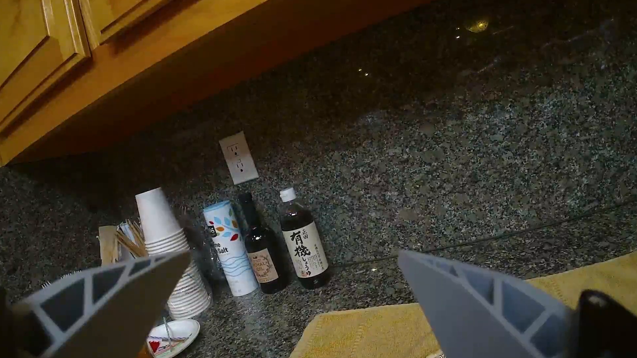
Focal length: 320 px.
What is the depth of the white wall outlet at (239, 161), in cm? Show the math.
Physical span ≈ 11.0 cm
Endpoints: (230, 136), (246, 180)
Span in pixels = √((246 − 230)² + (180 − 136)²) = 47 px
Depth = focal length × physical span / span in pixels = 320 × 11.0 / 47 = 74.9 cm
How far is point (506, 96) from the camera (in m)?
0.530
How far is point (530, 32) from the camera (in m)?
0.495
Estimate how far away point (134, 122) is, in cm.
71.8
